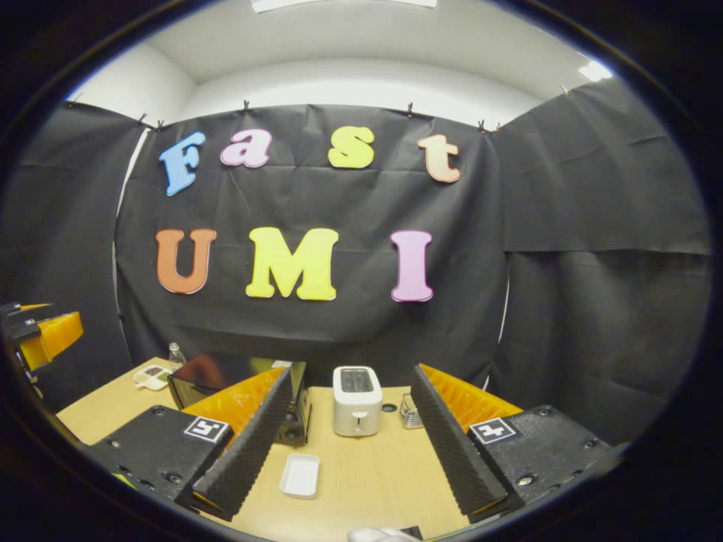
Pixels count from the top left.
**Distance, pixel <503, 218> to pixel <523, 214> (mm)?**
123 mm

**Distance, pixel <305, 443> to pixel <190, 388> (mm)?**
334 mm

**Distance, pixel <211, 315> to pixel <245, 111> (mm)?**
1128 mm

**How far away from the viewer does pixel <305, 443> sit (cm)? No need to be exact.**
47 cm

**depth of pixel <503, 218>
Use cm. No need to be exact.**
91 cm

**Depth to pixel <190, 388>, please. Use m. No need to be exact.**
0.39 m

